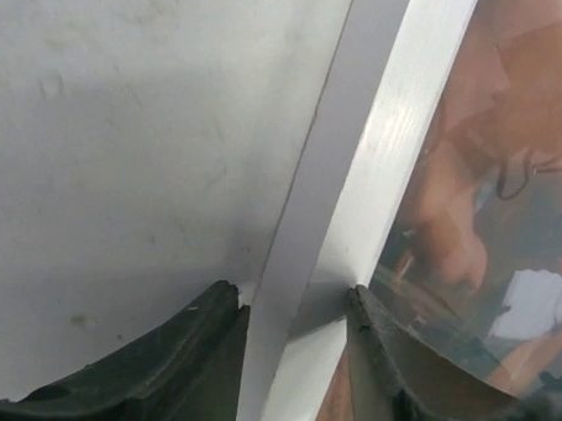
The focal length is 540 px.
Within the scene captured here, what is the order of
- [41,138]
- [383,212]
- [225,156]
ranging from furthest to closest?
[383,212] > [225,156] > [41,138]

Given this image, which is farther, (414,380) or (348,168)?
(348,168)

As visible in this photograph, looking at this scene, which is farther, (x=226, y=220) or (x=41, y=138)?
(x=226, y=220)

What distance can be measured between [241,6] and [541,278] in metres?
0.191

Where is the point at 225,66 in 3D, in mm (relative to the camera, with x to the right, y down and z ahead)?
(-12, -32, 123)

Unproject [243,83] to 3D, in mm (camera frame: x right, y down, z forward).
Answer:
(-8, -30, 127)

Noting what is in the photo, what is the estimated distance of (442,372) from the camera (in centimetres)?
8.3

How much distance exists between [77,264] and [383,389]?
0.078 metres

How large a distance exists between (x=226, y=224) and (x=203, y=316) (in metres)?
0.033

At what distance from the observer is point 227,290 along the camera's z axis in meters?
0.133

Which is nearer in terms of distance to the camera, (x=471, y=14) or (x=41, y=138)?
(x=41, y=138)

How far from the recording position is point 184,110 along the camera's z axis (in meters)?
0.122

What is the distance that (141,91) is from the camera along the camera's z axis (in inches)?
4.55

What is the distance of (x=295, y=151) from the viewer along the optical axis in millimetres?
142

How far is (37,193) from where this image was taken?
0.113 m

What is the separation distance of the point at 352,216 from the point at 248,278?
0.111ft

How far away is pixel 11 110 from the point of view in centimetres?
10.5

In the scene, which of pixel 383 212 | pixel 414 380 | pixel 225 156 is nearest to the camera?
pixel 414 380

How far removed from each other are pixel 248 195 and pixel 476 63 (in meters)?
0.081

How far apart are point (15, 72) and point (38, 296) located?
4.9cm

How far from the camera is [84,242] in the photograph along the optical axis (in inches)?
4.82

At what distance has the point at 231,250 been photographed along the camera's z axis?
144 mm

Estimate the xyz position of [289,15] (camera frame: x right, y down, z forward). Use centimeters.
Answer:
(0.2, -4.5, 12.5)
